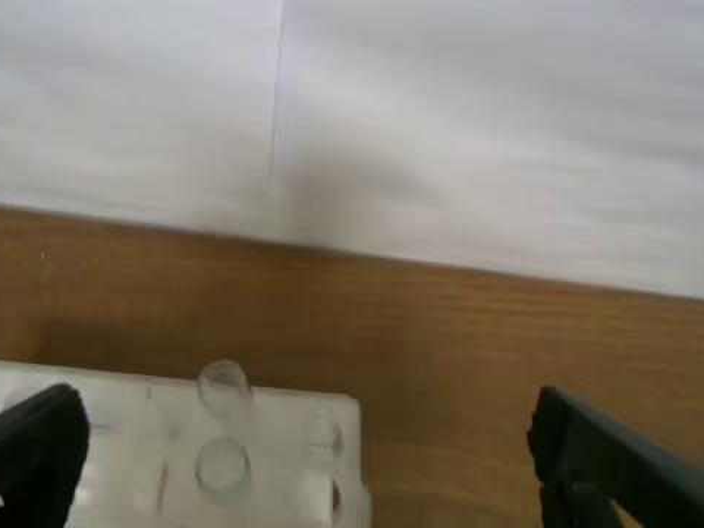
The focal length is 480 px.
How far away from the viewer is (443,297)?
0.354 m

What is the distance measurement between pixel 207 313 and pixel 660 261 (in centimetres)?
31.8

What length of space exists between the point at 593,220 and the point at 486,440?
157 mm

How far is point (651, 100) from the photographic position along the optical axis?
251 millimetres

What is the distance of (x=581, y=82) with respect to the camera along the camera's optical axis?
0.245m

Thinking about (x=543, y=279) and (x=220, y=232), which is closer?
(x=220, y=232)

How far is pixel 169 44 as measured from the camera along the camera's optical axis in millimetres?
228

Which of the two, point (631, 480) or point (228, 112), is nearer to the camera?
point (631, 480)

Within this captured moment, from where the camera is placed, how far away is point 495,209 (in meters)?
0.320

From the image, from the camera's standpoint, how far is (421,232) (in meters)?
0.342

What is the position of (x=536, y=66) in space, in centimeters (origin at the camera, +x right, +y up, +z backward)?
(8.7, 9.4, -23.8)

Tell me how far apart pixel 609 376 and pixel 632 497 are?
1.003 ft

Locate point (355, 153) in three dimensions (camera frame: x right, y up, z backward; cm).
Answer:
(0.1, 6.5, -28.4)

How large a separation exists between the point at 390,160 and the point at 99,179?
7.50 inches

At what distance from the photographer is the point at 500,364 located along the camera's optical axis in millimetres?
332

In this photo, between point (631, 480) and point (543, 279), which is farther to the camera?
point (543, 279)

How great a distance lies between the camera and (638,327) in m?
0.371
